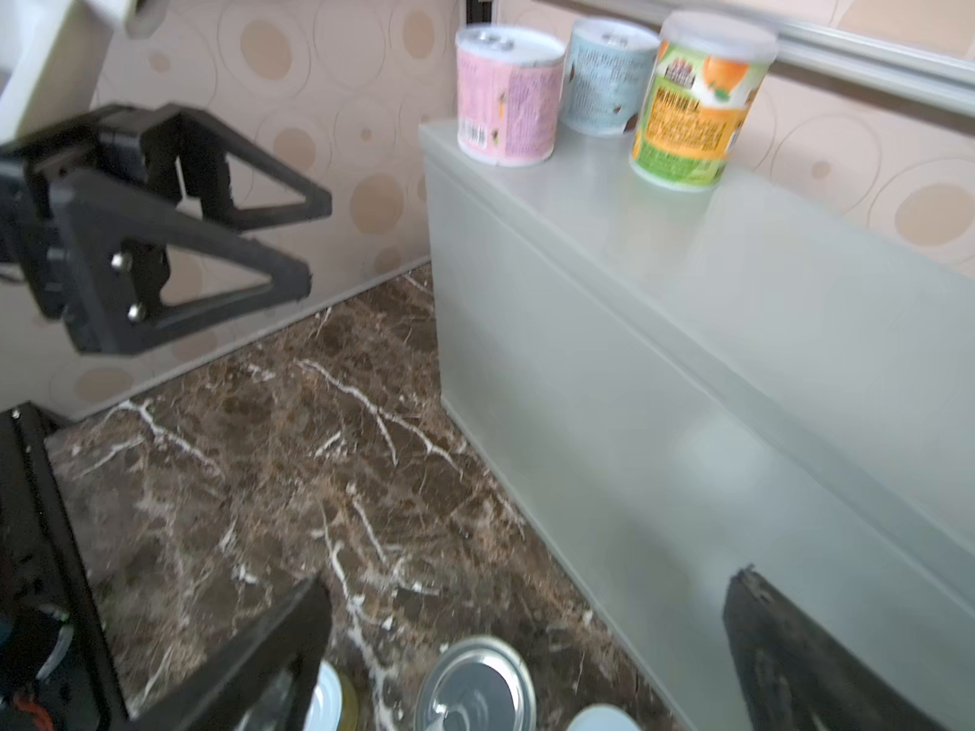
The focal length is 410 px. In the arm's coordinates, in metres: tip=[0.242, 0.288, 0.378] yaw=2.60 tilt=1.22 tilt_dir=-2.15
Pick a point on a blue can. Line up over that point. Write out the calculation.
Blue can: at (477, 684)
Spot straight below the gripper: (487, 711)
Offset right in the picture ≈ -0.009 m
Offset up in the picture ≈ 0.015 m
Picture right, in the arm's axes = (cos(yaw), sin(yaw)) = (cos(2.60), sin(2.60)) = (-0.857, 0.516)
Picture up, in the arm's axes = (-sin(yaw), cos(yaw)) = (-0.516, -0.857)
Move = offset right * picture right + offset up * picture up = -0.009 * (-0.857, 0.516) + 0.015 * (-0.516, -0.857) = (0.000, -0.017) m
New position = tip + move = (0.242, 0.288) + (0.000, -0.017) = (0.242, 0.271) m
Distance to move = sqrt(0.000^2 + (-0.017)^2) = 0.017 m
Already lined up (within 0.02 m)? 0.017 < 0.02, so yes
